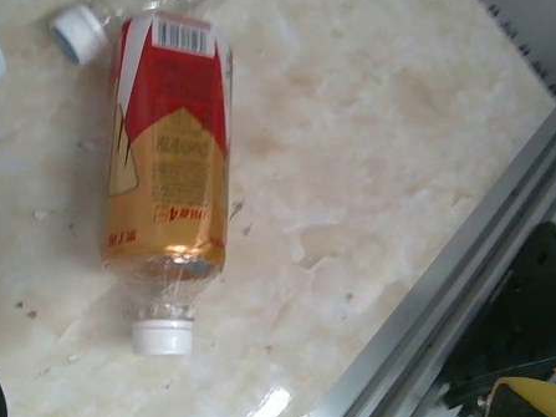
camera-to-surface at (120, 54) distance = 26.0 centimeters
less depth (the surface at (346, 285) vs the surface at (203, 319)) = the surface at (203, 319)
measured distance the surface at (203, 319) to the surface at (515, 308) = 24.7 centimeters
